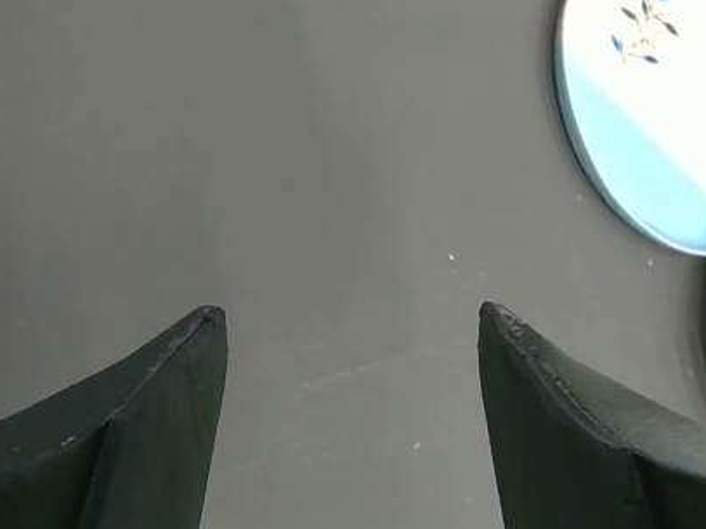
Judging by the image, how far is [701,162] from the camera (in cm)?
43.6

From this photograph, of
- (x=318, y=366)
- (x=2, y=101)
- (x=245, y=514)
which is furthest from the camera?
(x=318, y=366)

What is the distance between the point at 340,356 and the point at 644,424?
0.228 meters

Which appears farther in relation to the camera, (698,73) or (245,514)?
(698,73)

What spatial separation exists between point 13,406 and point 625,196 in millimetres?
332

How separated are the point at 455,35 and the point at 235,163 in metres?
0.149

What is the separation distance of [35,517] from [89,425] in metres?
0.021

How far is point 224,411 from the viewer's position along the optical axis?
27.9 centimetres

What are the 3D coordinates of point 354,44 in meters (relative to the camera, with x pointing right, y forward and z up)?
(0.001, 0.330, 0.109)

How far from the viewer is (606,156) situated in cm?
39.1

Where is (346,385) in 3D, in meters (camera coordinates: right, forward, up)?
(-0.003, 0.307, -0.054)

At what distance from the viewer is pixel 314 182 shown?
0.310 meters

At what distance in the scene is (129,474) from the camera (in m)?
0.088

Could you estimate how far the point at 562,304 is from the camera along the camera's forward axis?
374mm

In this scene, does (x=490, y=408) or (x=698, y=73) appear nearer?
(x=490, y=408)

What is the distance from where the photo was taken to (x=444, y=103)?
1.153ft

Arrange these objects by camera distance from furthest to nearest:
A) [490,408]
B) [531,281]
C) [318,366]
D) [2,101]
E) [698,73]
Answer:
[698,73], [531,281], [318,366], [2,101], [490,408]

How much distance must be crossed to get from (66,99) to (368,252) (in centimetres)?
14.6

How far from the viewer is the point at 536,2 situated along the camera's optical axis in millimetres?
393

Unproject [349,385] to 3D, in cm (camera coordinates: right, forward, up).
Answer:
(-0.2, 30.7, -5.4)

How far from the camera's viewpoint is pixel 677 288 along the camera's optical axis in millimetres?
421

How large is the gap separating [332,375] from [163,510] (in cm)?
20.1
